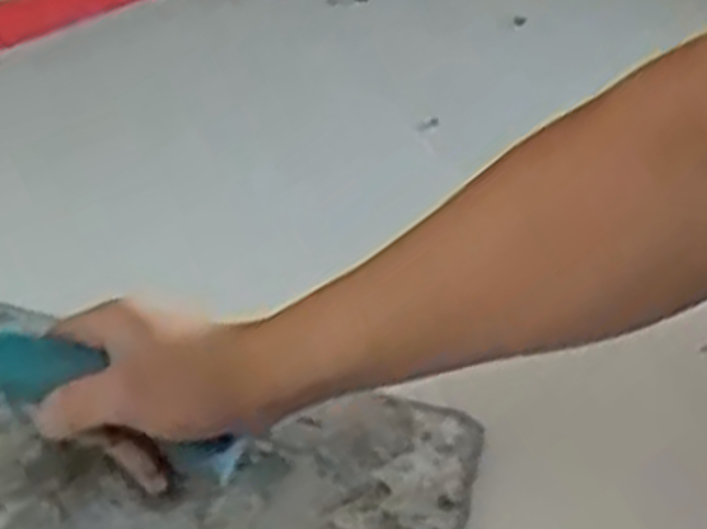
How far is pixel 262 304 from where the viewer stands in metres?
0.958

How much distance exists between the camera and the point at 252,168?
94.1 cm

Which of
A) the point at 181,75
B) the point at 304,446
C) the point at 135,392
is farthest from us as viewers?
the point at 181,75

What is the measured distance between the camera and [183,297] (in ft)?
3.101

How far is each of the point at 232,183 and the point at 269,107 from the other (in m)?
0.063

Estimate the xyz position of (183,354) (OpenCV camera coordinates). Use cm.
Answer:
(-7.6, 4.0, 55.2)

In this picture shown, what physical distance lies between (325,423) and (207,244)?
0.326 m

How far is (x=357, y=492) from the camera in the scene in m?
0.617

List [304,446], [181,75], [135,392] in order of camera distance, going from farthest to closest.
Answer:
[181,75]
[304,446]
[135,392]

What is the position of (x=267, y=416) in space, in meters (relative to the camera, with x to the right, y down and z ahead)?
(-0.040, 0.072, 0.585)

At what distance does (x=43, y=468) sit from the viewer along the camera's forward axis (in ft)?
2.006

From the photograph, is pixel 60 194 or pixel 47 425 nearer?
pixel 47 425

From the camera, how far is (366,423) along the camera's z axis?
0.648 metres

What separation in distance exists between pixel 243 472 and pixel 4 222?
1.239ft

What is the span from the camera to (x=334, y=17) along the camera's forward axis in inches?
36.69

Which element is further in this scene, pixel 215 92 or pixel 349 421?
pixel 215 92

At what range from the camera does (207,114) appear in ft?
3.025

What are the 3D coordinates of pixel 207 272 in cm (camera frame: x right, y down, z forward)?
(-11.0, 0.6, 94.4)

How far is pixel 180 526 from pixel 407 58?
45.7 centimetres

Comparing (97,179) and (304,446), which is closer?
(304,446)

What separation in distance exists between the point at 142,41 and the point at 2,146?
0.126m

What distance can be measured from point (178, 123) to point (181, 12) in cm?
8.1

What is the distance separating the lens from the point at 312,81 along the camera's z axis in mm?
932
